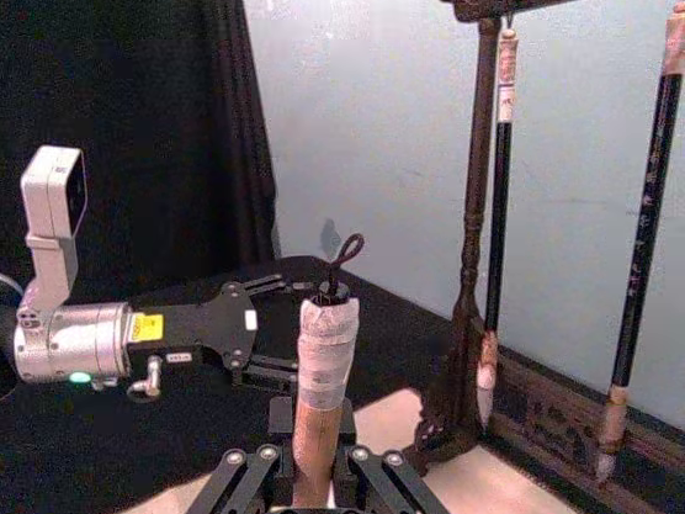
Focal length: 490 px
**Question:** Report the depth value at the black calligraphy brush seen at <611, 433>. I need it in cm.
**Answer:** 25.9

